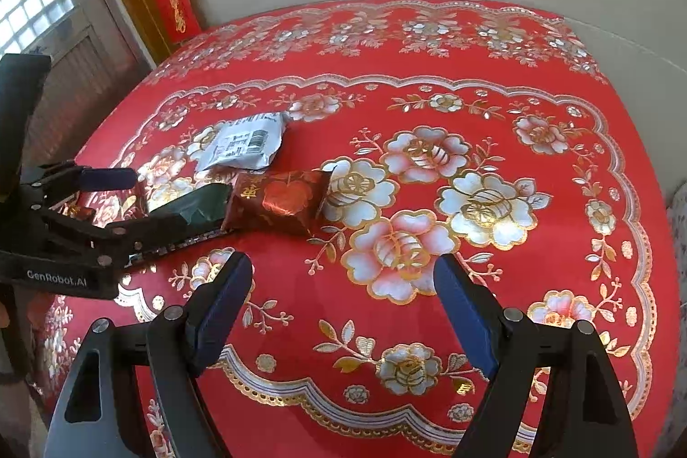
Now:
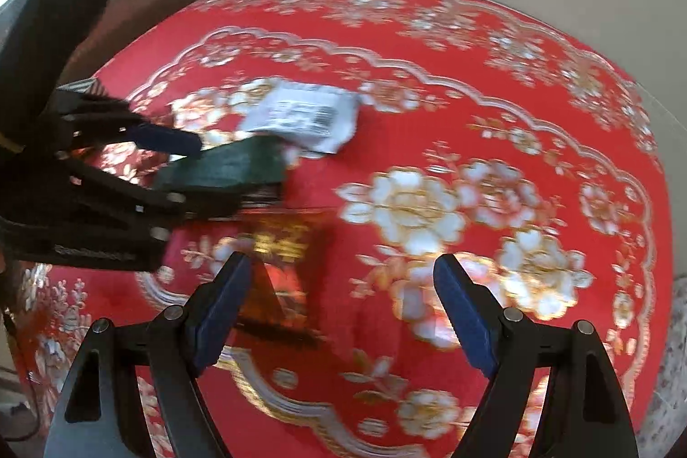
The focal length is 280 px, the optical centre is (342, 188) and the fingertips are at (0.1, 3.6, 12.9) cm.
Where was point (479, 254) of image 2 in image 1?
[417, 209]
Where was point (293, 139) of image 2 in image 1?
[238, 165]
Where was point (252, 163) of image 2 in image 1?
[210, 193]
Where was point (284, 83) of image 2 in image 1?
[226, 124]
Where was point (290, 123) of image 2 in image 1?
[232, 152]
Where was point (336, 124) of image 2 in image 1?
[267, 141]
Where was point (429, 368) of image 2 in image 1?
[396, 323]
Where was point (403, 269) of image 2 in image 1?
[348, 240]
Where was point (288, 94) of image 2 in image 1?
[229, 131]
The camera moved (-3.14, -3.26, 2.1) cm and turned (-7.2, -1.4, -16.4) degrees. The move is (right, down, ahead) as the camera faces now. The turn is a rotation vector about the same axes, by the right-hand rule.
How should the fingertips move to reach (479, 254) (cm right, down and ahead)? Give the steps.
Same point in image 1: (417, 209)
Lens distortion: too large to triangulate
Depth ≈ 14.2 cm
Right of the camera ≈ 7.8 cm
Down from the camera ≈ 3.8 cm
Offset = (right, down, depth) - fingertips = (7.8, 3.8, 14.2) - (0.1, 3.6, 12.9) = (7.7, 0.2, 1.3) cm
Is that point where the fingertips would close? no
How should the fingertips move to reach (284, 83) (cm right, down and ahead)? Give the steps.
Same point in image 1: (226, 124)
Lens distortion: too large to triangulate
Depth ≈ 21.4 cm
Right of the camera ≈ -4.7 cm
Down from the camera ≈ -8.5 cm
Offset = (right, down, depth) - fingertips = (-4.7, -8.5, 21.4) - (0.1, 3.6, 12.9) = (-4.8, -12.1, 8.5) cm
Is that point where the fingertips would close? no
